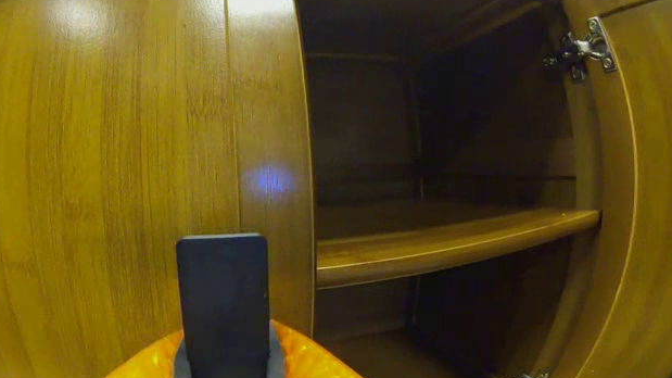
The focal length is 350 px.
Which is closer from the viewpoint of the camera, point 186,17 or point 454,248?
point 186,17

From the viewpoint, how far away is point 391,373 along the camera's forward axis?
0.45 m

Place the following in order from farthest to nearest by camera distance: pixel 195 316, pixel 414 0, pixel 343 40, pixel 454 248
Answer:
pixel 343 40, pixel 414 0, pixel 454 248, pixel 195 316

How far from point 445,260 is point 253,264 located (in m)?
0.13

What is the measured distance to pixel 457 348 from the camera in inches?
17.68

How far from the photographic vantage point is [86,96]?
0.381ft

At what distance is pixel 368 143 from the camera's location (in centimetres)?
52.9

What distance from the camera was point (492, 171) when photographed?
404mm

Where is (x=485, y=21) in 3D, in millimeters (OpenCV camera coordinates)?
(187, -202, 326)

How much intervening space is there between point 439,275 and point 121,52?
0.52 metres

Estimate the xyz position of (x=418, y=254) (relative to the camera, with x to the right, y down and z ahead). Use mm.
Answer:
(47, 40, 186)

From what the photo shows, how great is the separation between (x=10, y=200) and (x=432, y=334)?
0.58 metres

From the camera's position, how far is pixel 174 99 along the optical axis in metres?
0.13

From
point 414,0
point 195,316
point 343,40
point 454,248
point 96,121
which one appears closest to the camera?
point 195,316

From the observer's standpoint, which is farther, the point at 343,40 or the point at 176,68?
the point at 343,40

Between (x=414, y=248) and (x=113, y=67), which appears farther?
(x=414, y=248)

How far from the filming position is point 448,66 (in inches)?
17.62

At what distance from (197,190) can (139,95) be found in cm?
5.4

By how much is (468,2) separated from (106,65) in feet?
1.06

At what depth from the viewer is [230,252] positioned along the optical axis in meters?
0.10

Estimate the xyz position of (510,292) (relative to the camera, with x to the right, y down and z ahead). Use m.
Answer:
(0.222, 0.138, 0.367)

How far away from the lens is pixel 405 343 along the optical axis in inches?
21.09

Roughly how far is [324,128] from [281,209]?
1.234 feet
